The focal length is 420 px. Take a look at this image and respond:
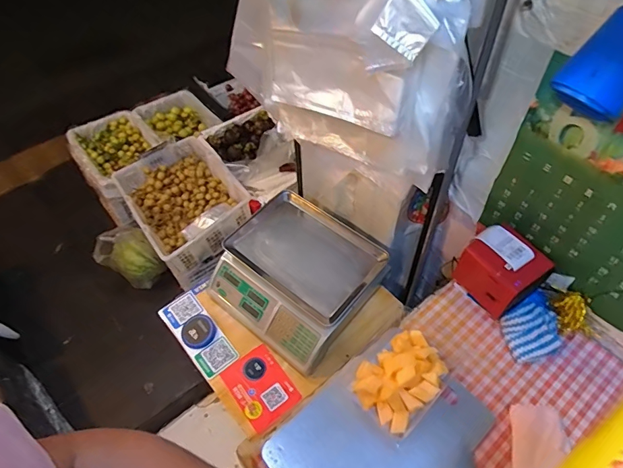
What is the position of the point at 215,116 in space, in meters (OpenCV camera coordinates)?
(-0.505, -0.619, 2.246)

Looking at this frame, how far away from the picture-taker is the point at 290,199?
1.12 m

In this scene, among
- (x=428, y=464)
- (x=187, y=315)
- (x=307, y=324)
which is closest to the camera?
(x=428, y=464)

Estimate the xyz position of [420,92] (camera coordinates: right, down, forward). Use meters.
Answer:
(0.166, -0.216, 0.644)

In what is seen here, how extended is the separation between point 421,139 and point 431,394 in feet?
1.43

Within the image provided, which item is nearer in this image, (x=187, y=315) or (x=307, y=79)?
(x=307, y=79)

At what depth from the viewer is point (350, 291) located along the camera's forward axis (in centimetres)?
95.4

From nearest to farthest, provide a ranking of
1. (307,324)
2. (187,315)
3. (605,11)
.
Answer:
(605,11)
(307,324)
(187,315)

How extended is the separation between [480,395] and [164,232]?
3.944ft

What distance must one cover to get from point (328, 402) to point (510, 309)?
15.44 inches

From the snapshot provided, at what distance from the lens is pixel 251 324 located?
1.03 metres

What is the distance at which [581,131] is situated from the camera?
66.6 centimetres

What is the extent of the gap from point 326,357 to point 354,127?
0.54 metres

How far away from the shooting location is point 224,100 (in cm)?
230.1

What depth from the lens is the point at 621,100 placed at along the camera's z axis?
513mm

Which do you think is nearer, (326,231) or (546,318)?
(546,318)

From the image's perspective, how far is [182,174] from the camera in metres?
1.71

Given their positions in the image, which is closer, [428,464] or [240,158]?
[428,464]

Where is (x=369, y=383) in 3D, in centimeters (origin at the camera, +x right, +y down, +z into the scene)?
(10.1, 26.0, 73.4)

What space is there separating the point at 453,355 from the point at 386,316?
0.964ft

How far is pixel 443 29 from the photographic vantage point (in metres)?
0.56

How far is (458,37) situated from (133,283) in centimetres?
164.1

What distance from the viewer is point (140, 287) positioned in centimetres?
181.3
